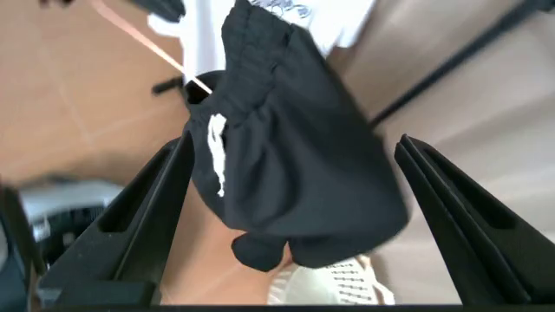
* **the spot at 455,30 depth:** 587 millimeters.
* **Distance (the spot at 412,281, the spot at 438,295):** 116 millimeters.
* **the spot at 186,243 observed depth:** 1185 millimeters.
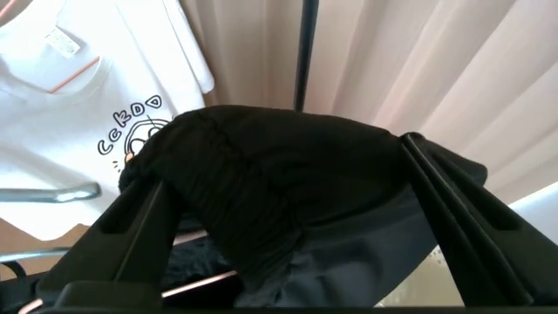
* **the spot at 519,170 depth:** 1056 millimeters.
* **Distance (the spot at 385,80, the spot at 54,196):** 774 millimeters.
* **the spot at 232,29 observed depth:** 628 millimeters.
